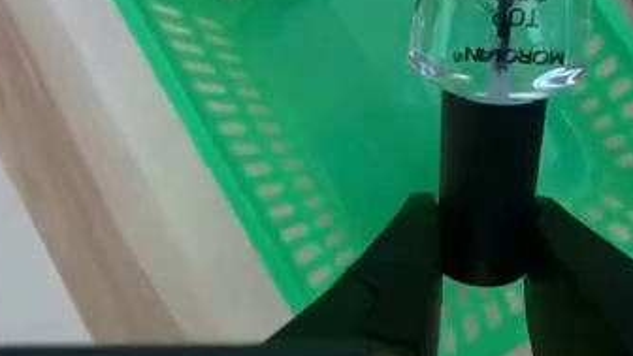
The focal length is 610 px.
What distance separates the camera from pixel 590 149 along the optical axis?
0.194 m

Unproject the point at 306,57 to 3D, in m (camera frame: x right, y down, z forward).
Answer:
(-0.003, -0.043, 0.221)

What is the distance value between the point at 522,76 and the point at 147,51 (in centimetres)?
12.4

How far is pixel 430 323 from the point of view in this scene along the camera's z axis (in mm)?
72

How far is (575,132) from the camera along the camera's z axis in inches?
7.74

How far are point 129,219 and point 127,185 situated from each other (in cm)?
1.2

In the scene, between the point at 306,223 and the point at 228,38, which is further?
the point at 228,38

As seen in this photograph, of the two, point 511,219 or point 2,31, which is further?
point 2,31

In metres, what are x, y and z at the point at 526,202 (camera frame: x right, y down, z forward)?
(0.032, 0.004, 0.090)

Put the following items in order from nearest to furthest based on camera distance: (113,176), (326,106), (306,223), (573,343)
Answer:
(573,343), (306,223), (326,106), (113,176)

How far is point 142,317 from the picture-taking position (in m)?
0.241

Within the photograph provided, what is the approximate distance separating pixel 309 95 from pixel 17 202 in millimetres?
119

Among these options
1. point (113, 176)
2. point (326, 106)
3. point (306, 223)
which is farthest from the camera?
point (113, 176)

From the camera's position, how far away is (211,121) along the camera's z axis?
0.589ft

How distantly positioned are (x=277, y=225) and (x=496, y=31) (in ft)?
0.363

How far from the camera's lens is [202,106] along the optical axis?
7.08 inches

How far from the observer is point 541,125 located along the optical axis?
0.087 meters

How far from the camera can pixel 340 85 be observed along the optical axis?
218 mm

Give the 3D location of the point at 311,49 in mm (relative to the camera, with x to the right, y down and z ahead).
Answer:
(-1, -46, 220)

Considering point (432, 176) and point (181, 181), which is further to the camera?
point (181, 181)

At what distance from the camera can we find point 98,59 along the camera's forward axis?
0.804 feet

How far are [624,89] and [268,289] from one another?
0.140 metres

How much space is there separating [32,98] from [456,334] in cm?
18.1
